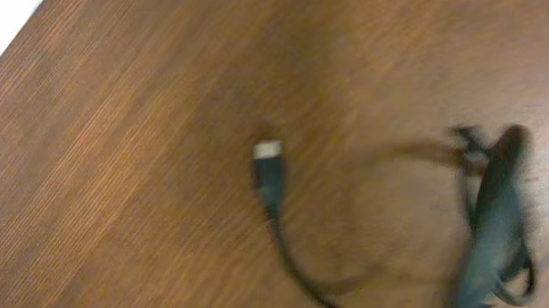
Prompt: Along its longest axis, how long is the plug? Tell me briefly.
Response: In the real world, the longest dimension of the plug is about 5.3 cm.

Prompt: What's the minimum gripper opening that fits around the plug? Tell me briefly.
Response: The plug is roughly 1.9 cm across.

